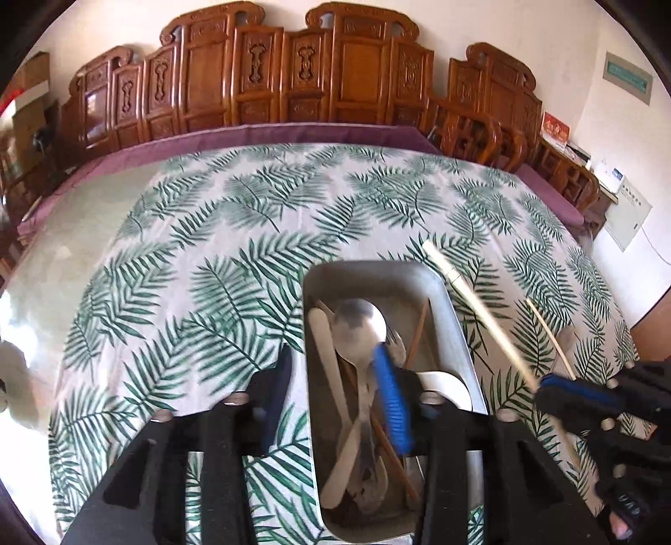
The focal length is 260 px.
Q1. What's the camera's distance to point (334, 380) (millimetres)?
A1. Around 179 mm

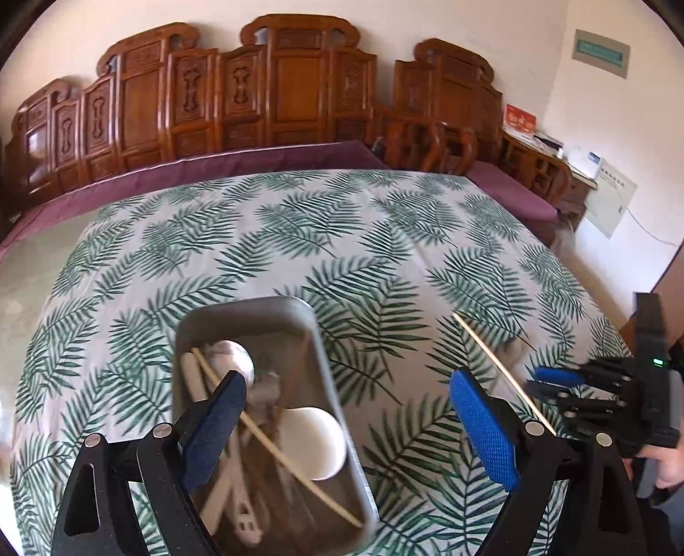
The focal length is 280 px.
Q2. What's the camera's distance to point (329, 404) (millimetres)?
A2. Around 220 mm

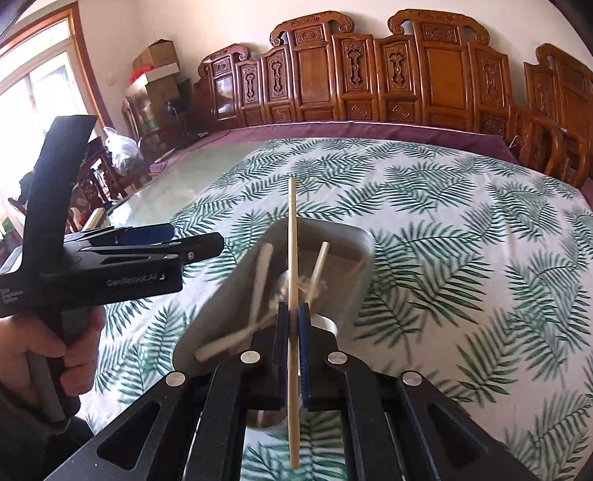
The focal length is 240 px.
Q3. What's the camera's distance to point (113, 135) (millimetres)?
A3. Around 1370 mm

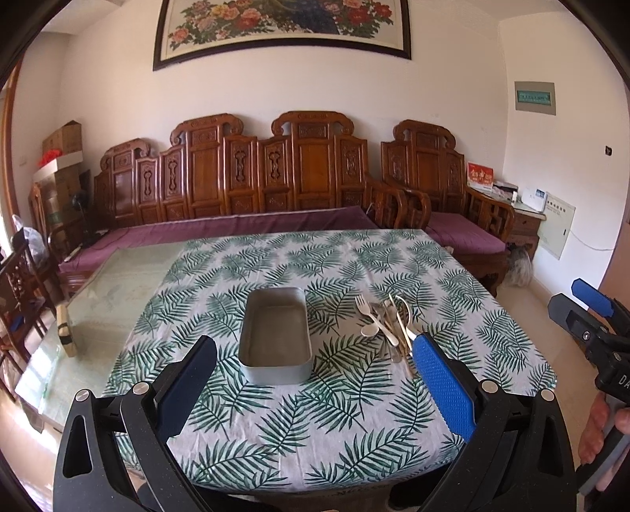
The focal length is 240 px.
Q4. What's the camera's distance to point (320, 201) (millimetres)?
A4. Around 1495 mm

